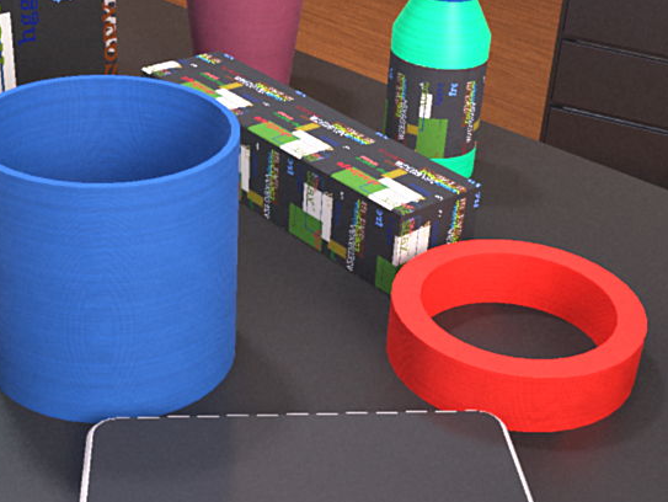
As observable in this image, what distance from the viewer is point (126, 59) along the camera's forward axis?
703mm

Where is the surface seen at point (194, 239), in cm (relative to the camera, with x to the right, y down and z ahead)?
(-4.6, -0.4, 39.0)

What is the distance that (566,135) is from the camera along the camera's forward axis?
6.999ft

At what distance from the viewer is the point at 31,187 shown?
1.203 feet

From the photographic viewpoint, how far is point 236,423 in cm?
40.0

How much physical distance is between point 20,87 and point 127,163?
0.051 metres

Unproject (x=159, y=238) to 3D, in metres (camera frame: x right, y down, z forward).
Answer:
(-0.056, -0.004, 0.380)

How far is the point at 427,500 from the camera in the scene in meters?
0.372

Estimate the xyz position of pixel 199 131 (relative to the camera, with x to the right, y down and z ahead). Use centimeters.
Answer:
(-4.9, -4.4, 43.8)

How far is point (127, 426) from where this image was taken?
39.6 cm

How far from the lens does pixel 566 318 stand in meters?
0.485

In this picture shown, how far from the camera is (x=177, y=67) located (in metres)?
0.592

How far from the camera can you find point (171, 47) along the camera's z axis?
2.381 ft
